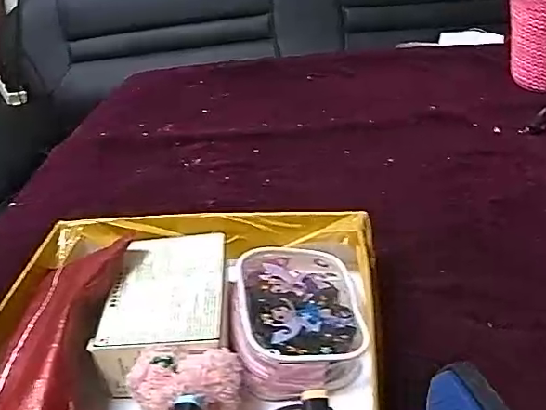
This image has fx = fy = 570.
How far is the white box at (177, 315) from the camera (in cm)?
32.4
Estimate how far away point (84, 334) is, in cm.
30.5
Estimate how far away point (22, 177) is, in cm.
142.5
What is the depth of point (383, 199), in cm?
45.0
